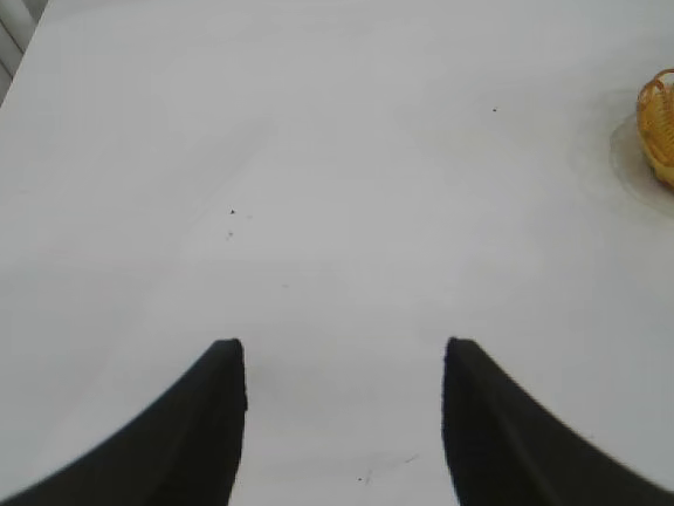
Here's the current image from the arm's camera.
depth from camera for the spot at <360, 397>
I need it in millimeters. Leave out the unit. 365
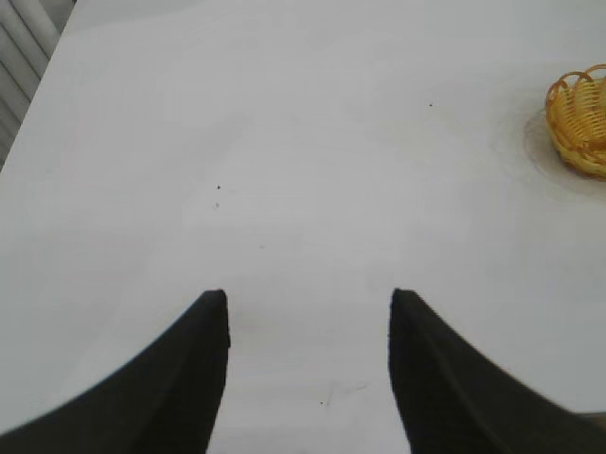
depth from camera for the spot at <107, 176>
I need it in millimeters. Leave out the unit. 465
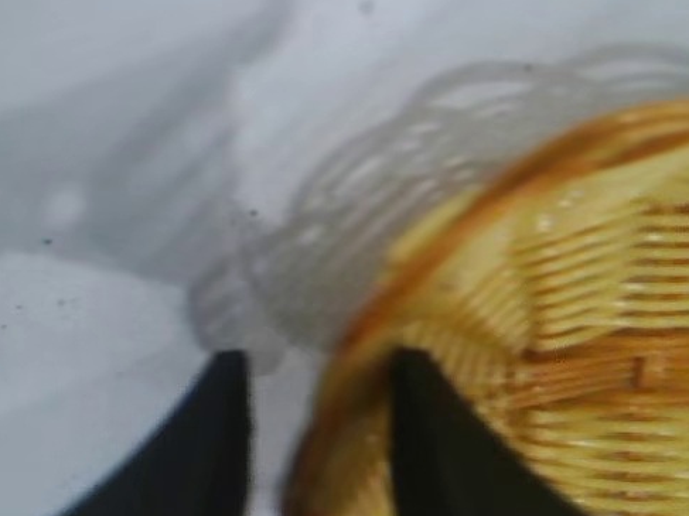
depth from camera for the spot at <635, 489>
I need it in millimeters. Leave out the unit. 158
